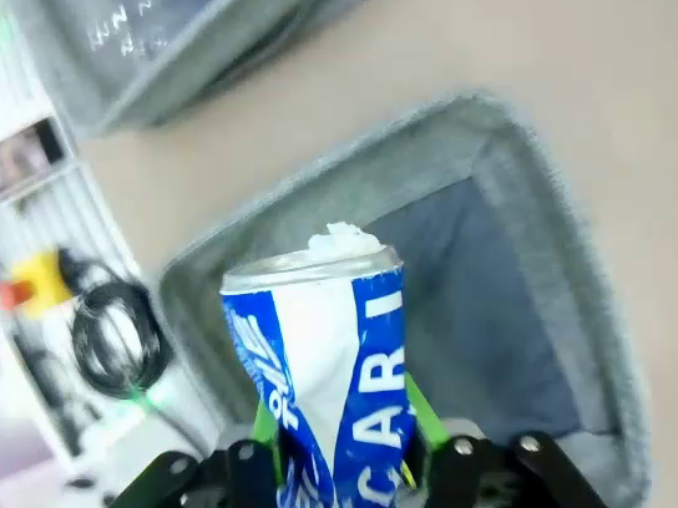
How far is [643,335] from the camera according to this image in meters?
0.266

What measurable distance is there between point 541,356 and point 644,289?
3.54 inches

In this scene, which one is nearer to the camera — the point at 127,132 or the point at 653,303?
the point at 653,303

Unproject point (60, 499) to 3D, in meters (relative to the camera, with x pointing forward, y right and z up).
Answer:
(0.335, -0.277, -0.243)

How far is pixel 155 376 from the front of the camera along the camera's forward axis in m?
0.481

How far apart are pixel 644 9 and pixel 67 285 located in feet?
2.116

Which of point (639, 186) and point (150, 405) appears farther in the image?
point (150, 405)

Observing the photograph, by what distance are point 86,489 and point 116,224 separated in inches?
10.88

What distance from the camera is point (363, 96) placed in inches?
10.88

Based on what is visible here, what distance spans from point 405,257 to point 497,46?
0.150m

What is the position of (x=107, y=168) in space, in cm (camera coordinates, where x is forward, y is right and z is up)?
(32.4, -18.6, 7.0)

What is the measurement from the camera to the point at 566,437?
0.279m

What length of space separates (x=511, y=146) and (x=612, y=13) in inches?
5.12

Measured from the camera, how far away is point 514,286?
0.896ft

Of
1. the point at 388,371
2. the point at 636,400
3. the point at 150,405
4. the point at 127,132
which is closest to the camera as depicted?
the point at 388,371

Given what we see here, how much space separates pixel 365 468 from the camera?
116mm

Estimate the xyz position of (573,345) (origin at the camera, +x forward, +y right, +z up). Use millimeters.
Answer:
(266, 157, -60)

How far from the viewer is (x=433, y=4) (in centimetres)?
25.5

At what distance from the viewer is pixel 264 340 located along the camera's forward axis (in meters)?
0.115

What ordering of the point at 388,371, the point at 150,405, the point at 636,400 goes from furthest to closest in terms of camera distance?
the point at 150,405 → the point at 636,400 → the point at 388,371

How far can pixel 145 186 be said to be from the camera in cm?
32.0

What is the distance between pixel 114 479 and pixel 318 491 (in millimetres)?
393

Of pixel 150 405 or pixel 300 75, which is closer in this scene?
pixel 300 75
